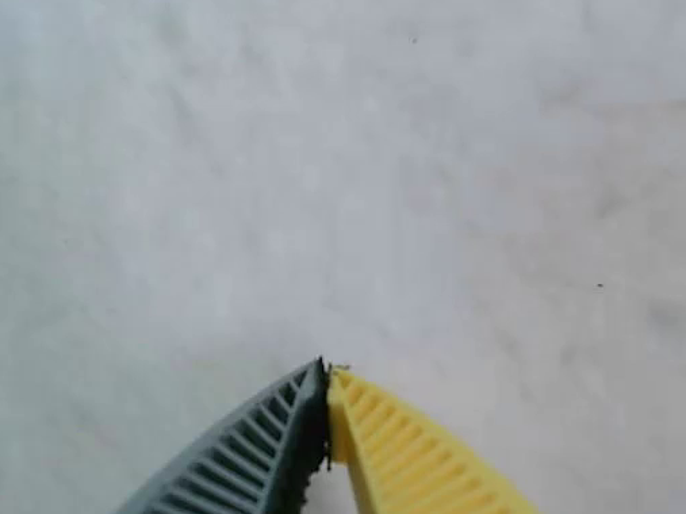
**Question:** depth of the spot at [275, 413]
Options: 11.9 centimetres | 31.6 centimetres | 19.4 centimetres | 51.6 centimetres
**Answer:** 11.9 centimetres

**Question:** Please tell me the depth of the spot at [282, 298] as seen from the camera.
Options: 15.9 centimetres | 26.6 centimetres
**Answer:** 15.9 centimetres

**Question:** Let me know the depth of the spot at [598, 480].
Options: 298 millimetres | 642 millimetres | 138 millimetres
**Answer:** 138 millimetres

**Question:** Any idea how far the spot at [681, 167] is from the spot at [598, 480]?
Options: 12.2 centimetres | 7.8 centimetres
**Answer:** 7.8 centimetres

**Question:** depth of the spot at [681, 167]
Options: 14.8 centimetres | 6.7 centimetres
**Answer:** 14.8 centimetres

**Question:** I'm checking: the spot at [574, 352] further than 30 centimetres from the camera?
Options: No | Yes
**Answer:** No

